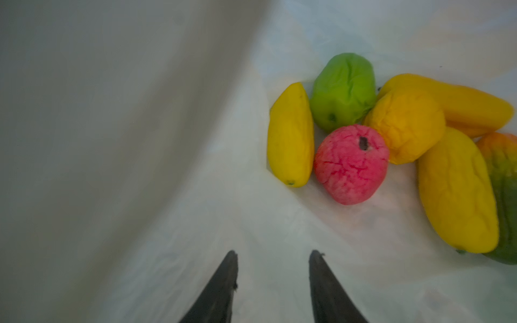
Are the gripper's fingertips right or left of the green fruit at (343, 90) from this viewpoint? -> left
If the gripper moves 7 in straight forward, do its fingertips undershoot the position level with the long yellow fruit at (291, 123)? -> no
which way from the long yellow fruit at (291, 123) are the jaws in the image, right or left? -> left
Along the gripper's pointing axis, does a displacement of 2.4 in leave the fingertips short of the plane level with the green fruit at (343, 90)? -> yes
